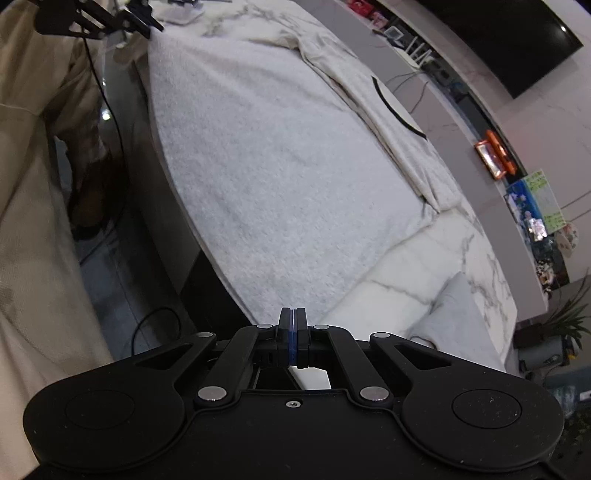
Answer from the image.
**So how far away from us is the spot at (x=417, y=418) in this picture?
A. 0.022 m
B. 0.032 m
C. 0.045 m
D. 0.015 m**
C

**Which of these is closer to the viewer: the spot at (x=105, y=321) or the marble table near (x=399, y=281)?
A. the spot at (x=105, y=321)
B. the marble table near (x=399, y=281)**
B

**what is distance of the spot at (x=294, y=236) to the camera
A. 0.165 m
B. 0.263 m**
B

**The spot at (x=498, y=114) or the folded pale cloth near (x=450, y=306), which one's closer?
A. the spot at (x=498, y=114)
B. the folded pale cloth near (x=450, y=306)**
B

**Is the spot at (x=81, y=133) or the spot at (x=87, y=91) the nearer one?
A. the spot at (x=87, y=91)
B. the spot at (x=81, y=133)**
A

